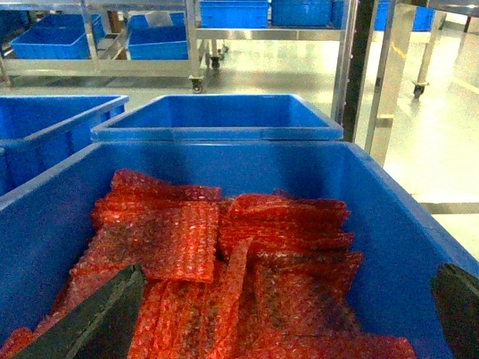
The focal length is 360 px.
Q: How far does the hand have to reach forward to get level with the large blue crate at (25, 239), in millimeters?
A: 162 mm
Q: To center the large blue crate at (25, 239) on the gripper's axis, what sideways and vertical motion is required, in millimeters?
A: 205 mm left, 116 mm down
